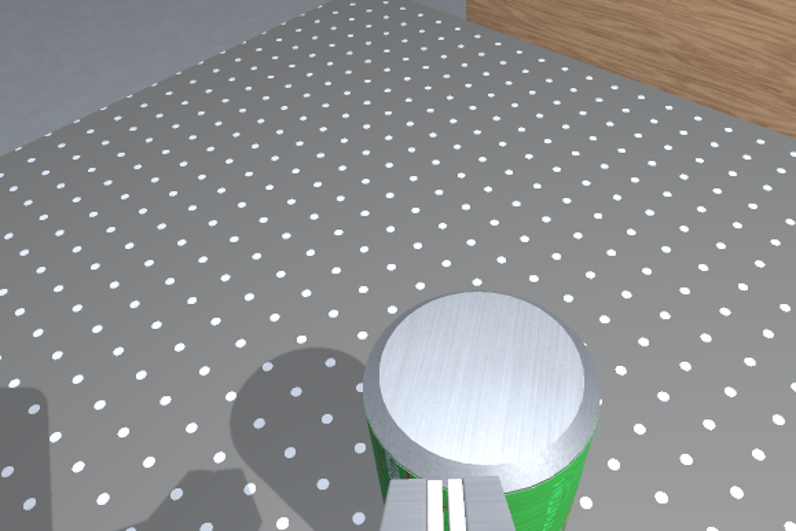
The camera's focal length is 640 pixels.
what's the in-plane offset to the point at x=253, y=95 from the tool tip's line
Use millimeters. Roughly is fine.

left by 132 mm, up by 43 mm

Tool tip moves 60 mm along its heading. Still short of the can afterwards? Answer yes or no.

no

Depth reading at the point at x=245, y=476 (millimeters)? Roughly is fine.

roughly 268 mm

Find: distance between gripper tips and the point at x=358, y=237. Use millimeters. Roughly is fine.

roughly 276 mm

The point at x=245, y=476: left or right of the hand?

left

